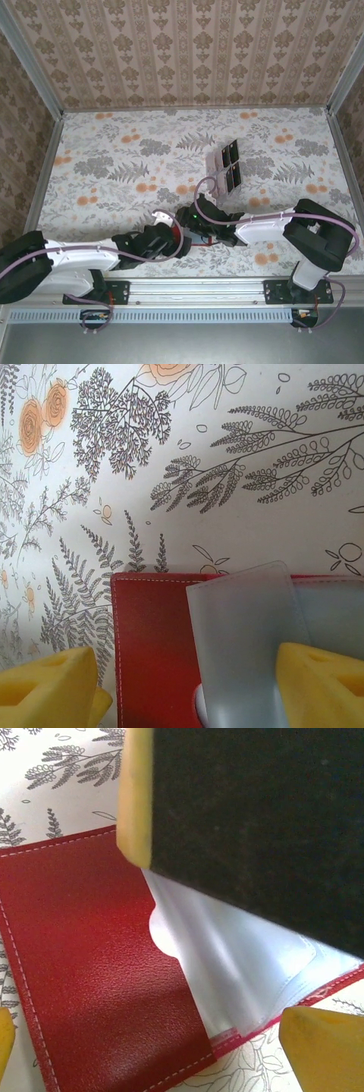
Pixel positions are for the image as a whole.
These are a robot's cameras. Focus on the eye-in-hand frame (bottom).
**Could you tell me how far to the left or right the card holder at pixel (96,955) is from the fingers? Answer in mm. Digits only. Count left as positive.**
23

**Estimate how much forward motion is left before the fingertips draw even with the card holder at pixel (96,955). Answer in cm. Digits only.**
2.3

